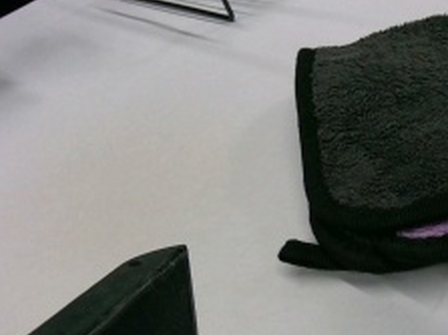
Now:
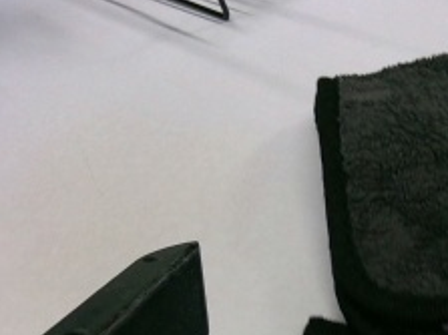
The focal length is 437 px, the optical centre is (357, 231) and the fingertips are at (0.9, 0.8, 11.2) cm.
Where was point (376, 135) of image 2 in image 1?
[343, 85]
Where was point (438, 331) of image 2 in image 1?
[392, 237]
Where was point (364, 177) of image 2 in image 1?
[333, 120]
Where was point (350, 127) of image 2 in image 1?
[321, 80]
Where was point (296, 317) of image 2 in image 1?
[277, 246]
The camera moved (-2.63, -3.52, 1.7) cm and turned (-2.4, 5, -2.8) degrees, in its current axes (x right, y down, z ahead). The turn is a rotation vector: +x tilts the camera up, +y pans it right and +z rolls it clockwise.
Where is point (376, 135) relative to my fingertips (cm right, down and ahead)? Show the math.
In image 1: (343, 85)
Lens distortion: small
With the camera's turn undone = (343, 85) rotated by (2.4, -5, 2.8) degrees = (312, 62)
Shift in y = 62 - 135 = -73 px
Pixels from centre = 62 - 231 = -169 px
Depth = (focal length × move down - pixels from centre × move ahead) / shift = (437 × (-3.52) - (-169) × 1.7) / (-73) = (-1538.24 - (-287.3)) / (-73) = -1250.94 / (-73) = 17.1 cm
Right of the camera = (x - centre x) × depth / focal length = (376 - 357) × 17.1 / 437 = 0.7 cm
Down from the camera = (y - centre y) × depth / focal length = (135 - 231) × 17.1 / 437 = -3.8 cm
From the fingertips = (right, down, depth) - fingertips = (0.7, -3.8, 17.1) - (0.9, 0.8, 11.2) = (-0.2, -4.6, 5.9) cm
Would the fingertips close on that exact spot? no
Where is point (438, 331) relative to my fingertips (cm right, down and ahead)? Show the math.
In image 1: (392, 237)
Lens distortion: small
With the camera's turn undone = (392, 237) rotated by (2.4, -5, 2.8) degrees = (354, 219)
Shift in y = 219 - 331 = -112 px
Pixels from centre = 219 - 231 = -12 px
Depth = (focal length × move down - pixels from centre × move ahead) / shift = (437 × (-3.52) - (-12) × 1.7) / (-112) = (-1538.24 - (-20.4)) / (-112) = -1517.84 / (-112) = 13.6 cm
Right of the camera = (x - centre x) × depth / focal length = (438 - 357) × 13.6 / 437 = 2.5 cm
Down from the camera = (y - centre y) × depth / focal length = (331 - 231) × 13.6 / 437 = 3.1 cm
From the fingertips = (right, down, depth) - fingertips = (2.5, 3.1, 13.6) - (0.9, 0.8, 11.2) = (1.6, 2.3, 2.4) cm
Would the fingertips close on that exact spot? no
